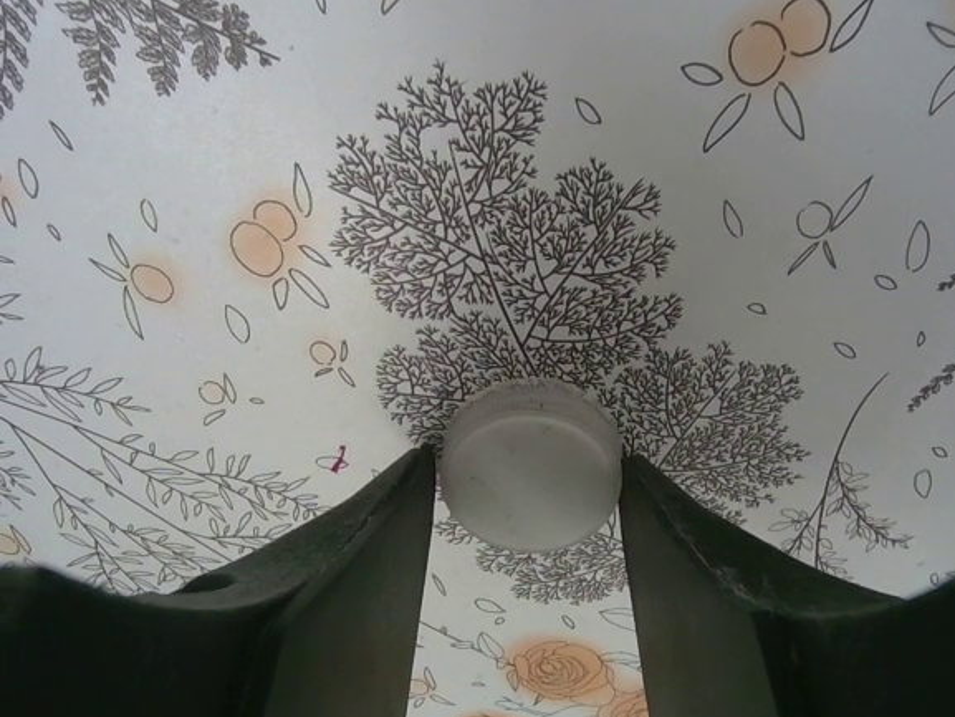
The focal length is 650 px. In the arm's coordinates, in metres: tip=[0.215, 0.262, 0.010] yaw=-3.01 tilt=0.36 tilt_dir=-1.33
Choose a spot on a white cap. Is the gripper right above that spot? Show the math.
White cap: pixel (532, 451)
Spot straight below the gripper: (525, 465)
Gap right in the image ≈ 0.002 m
Gap up in the image ≈ 0.011 m
Image right, in the arm's axes = (cos(yaw), sin(yaw)) = (cos(-3.01), sin(-3.01)) = (-0.991, -0.131)
Image up, in the arm's axes = (-sin(yaw), cos(yaw)) = (0.131, -0.991)
Move = gap right × image right + gap up × image up = 0.002 × (-0.991, -0.131) + 0.011 × (0.131, -0.991) = (-0.001, -0.011) m
New position = tip + move = (0.215, 0.262) + (-0.001, -0.011) = (0.214, 0.251) m
Length of the move = √((-0.001)² + (-0.011)²) = 0.011 m
Lined up (within 0.02 m)? 0.011 < 0.02, so yes
